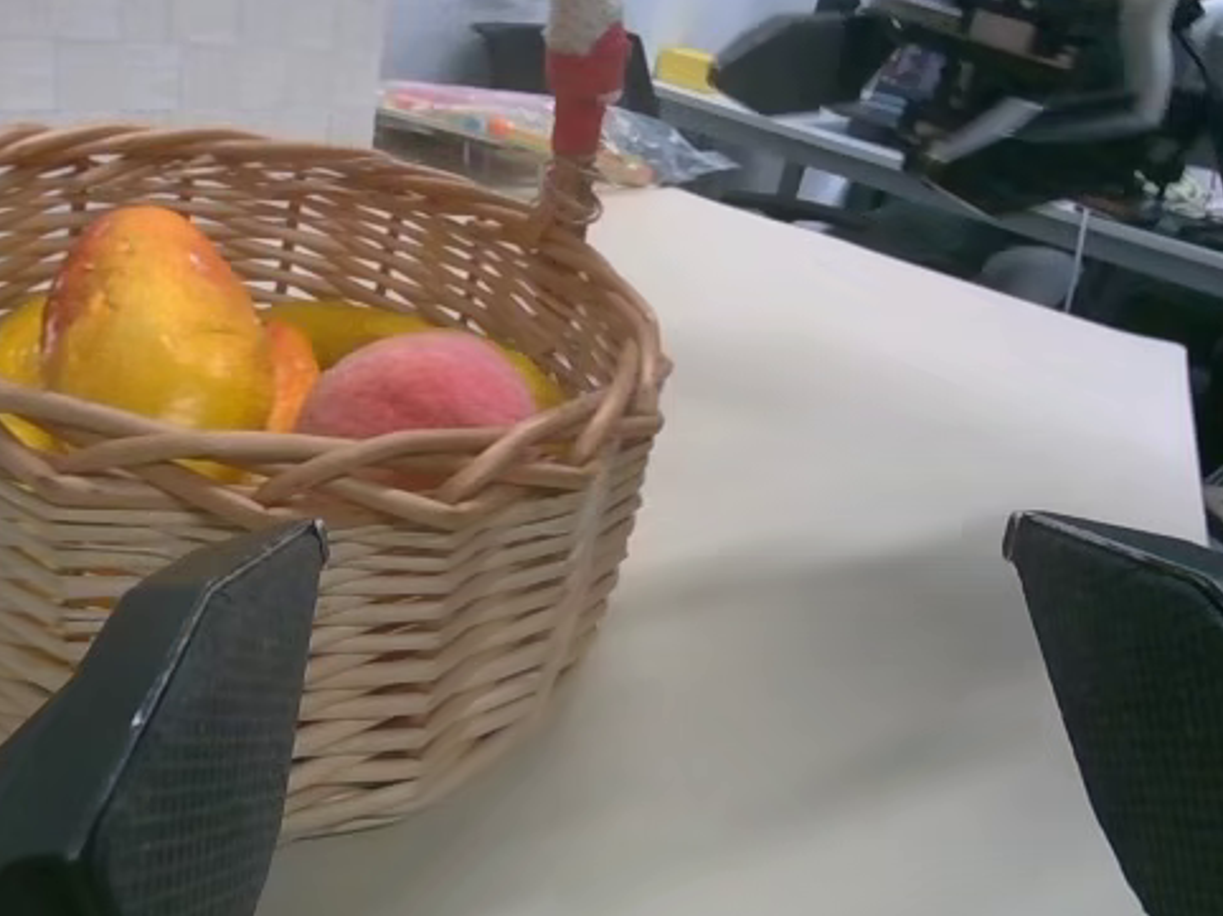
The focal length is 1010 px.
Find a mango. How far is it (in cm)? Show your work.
Pixel: (156, 318)
Edge pixels: (57, 285), (268, 344)
Size in the image = sqrt((268 - 57)^2 + (344 - 285)^2) = 219 px
True size ≈ 5.2 cm
Depth = focal length * true size / size in the image = 1010 * 5.2 / 219 = 24.0 cm
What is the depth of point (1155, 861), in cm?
7.7
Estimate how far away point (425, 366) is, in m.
0.22
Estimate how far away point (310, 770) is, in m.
0.21
